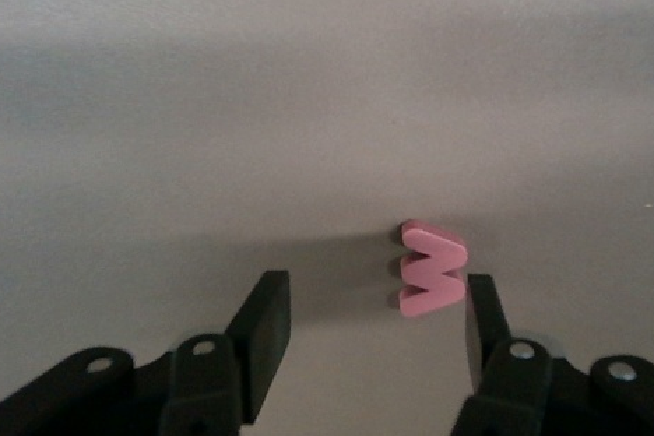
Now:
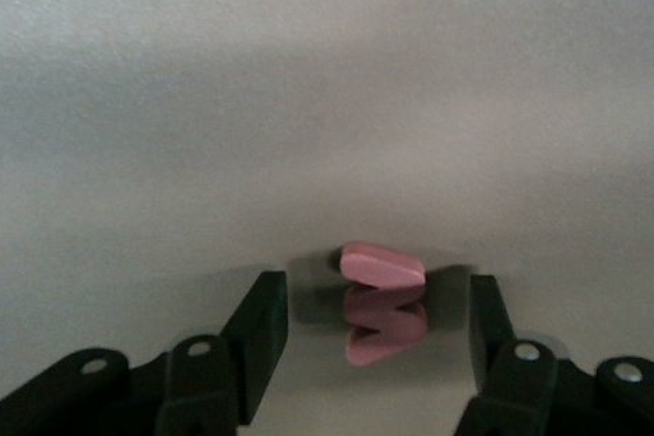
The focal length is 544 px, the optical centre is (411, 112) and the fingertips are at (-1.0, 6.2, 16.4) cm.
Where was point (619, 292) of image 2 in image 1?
[615, 274]
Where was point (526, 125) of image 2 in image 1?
[539, 133]
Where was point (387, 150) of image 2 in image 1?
[418, 145]
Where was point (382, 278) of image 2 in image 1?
[433, 248]
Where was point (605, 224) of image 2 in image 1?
[606, 218]
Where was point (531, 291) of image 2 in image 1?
[547, 268]
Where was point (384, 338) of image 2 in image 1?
[432, 296]
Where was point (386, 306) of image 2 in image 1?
[434, 271]
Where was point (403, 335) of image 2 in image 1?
[448, 294]
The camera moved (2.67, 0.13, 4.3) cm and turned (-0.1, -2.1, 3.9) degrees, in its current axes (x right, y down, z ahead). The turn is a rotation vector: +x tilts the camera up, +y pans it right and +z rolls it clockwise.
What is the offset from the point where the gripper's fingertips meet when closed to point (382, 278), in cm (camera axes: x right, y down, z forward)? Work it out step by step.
Match in image 1: (433, 248)
Lens distortion: small
Without the rotation = (433, 248) rotated by (0.1, 2.1, -3.9) degrees = (462, 245)
Parallax in x = 462 − 382 = 80 px
Pixels from centre = 462 − 411 = 51 px
Depth = (focal length × move right − pixels from centre × move ahead) ÷ parallax = (544 × 2.67 − 51 × 4.3) ÷ 80 = (1452.48 − 219.3) ÷ 80 = 1233.18 ÷ 80 = 15.4 cm
Right of the camera = (x − centre x) × depth ÷ focal length = (382 − 411) × 15.4 ÷ 544 = -0.8 cm
Down from the camera = (y − centre y) × depth ÷ focal length = (278 − 112) × 15.4 ÷ 544 = 4.7 cm
Offset = (right, down, depth) − fingertips = (-0.8, 4.7, 15.4) − (-1.0, 6.2, 16.4) = (0.2, -1.5, -1.0) cm
Would closing now pinch that exact spot? maybe
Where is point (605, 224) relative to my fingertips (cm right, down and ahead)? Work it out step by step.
Match in image 1: (606, 218)
Lens distortion: small
Without the rotation = (606, 218) rotated by (0.1, 2.1, -3.9) degrees = (636, 204)
Parallax in x = 636 − 605 = 31 px
Pixels from centre = 636 − 411 = 225 px
Depth = (focal length × move right − pixels from centre × move ahead) ÷ parallax = (544 × 2.67 − 225 × 4.3) ÷ 31 = (1452.48 − 967.5) ÷ 31 = 484.98 ÷ 31 = 15.6 cm
Right of the camera = (x − centre x) × depth ÷ focal length = (605 − 411) × 15.6 ÷ 544 = 5.6 cm
Down from the camera = (y − centre y) × depth ÷ focal length = (224 − 112) × 15.6 ÷ 544 = 3.2 cm
Offset = (right, down, depth) − fingertips = (5.6, 3.2, 15.6) − (-1.0, 6.2, 16.4) = (6.6, -3.0, -0.8) cm
Would closing now pinch that exact spot? no
